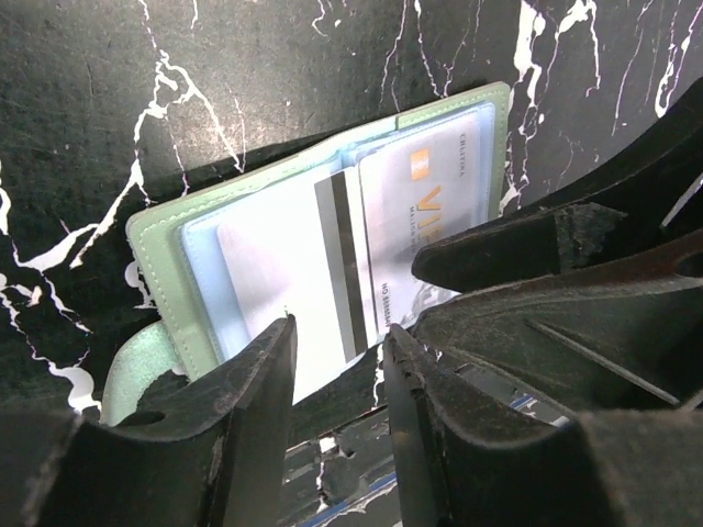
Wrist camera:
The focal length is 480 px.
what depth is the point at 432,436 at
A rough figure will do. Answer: 7 centimetres or so.
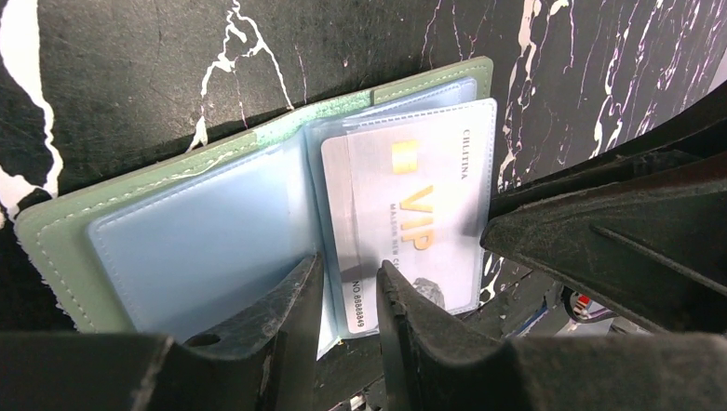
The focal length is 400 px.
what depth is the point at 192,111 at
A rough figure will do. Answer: 10 centimetres or so.
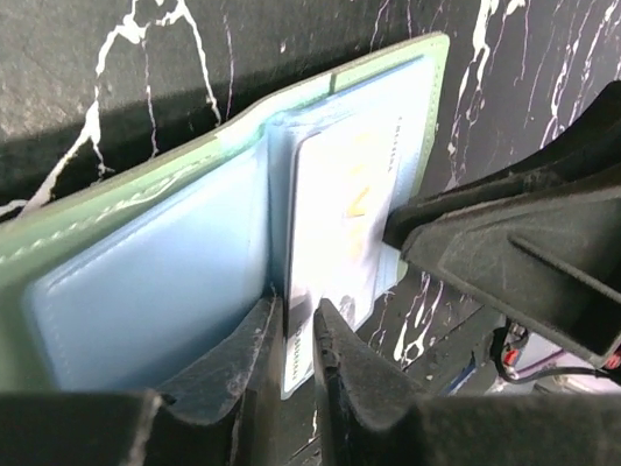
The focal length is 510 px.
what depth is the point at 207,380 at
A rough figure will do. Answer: 8 centimetres or so.
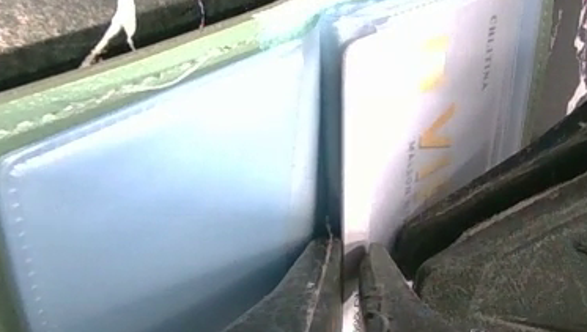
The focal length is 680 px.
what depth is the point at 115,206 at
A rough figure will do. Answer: 10 centimetres or so.
